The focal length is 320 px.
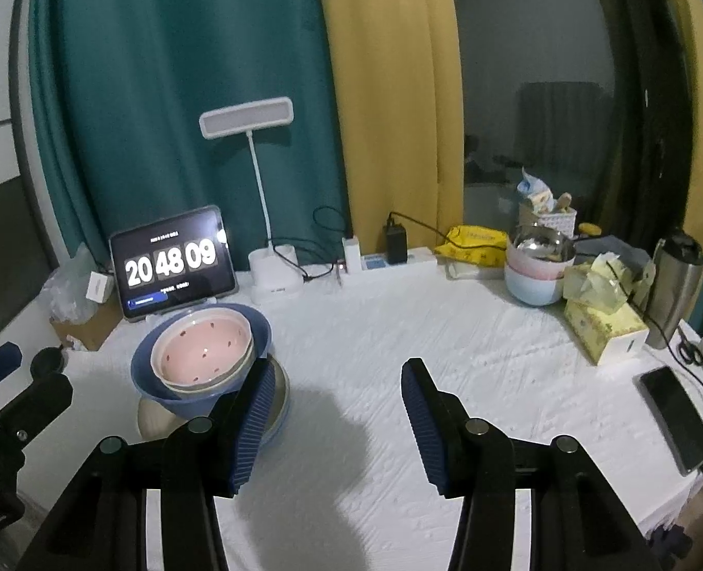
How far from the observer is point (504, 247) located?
0.536m

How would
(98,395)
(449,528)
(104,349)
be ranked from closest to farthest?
(449,528) < (98,395) < (104,349)

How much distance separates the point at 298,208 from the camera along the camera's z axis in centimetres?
60.7

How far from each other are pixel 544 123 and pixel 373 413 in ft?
3.358

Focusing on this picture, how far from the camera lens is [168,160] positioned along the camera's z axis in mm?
535

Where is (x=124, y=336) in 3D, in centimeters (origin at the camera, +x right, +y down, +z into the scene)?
(-43.1, 10.1, 48.8)

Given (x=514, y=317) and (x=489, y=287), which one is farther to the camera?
(x=489, y=287)

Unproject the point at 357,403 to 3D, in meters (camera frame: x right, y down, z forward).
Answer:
(0.008, 0.139, 0.357)

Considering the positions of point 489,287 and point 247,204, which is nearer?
point 489,287

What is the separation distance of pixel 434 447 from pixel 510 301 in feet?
1.569

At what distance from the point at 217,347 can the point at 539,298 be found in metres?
0.466

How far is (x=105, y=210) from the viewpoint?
550mm

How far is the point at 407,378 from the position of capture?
113 millimetres

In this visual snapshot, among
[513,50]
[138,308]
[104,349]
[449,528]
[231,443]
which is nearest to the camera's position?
[231,443]

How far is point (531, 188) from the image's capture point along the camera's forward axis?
0.543 m

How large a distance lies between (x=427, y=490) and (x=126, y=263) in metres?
0.629

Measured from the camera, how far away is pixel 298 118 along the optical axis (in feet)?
1.717

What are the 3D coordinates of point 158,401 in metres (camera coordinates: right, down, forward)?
(-0.179, 0.110, 0.243)

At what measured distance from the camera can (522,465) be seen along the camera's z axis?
6.5 centimetres

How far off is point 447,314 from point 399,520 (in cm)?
32.4

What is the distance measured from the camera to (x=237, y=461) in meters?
0.069

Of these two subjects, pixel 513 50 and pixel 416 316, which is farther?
pixel 513 50

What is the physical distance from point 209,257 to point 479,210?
72.9 cm
